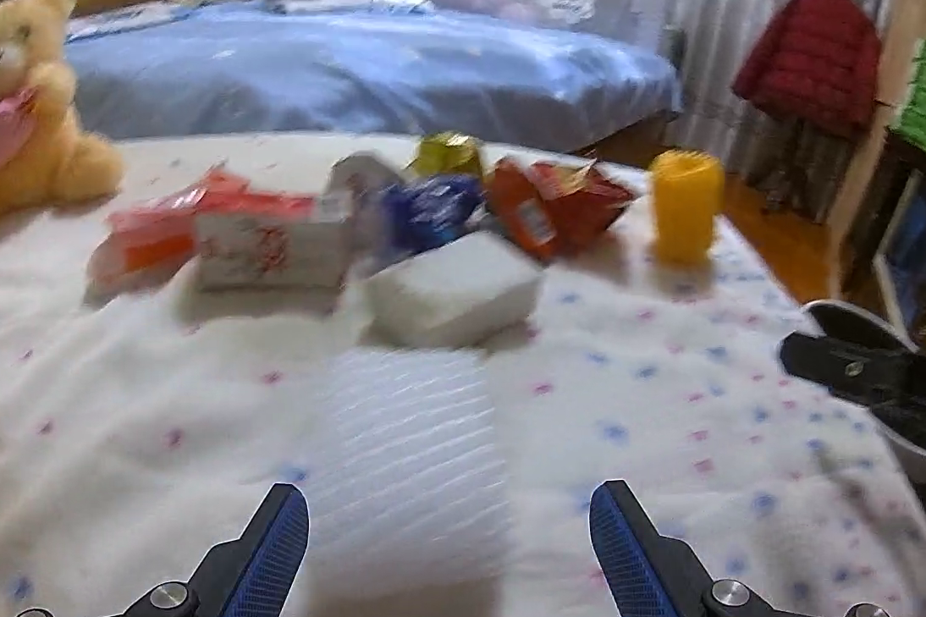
Suppose you stand behind the camera facing the same way. Which shoulder, right or left, is the orange wrapper at pixel (x=150, y=234) closer to? left
Suppose one were moved onto the camera's line of sight to the other, both keeping their distances. Which of the gold wrapper at pixel (x=450, y=150) or the white block at pixel (x=454, y=291) would do the blocking? the white block
If the arm carries something sideways from the gold wrapper at pixel (x=450, y=150) to the orange wrapper at pixel (x=150, y=234), which direction does it move across the picture, left or right? left
If this photo were flipped upside down, would the white block at pixel (x=454, y=291) appear below the gold wrapper at pixel (x=450, y=150)? no
